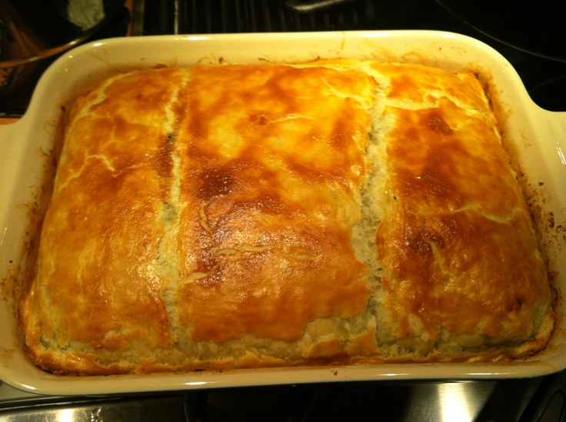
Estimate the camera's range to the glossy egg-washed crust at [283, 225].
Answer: 337 millimetres.
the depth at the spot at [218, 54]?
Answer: 416 millimetres.
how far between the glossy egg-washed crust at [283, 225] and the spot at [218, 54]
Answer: 158 millimetres.
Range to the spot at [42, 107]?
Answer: 382 millimetres.
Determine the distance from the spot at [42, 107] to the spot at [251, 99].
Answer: 146 millimetres.
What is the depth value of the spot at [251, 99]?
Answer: 379 millimetres.
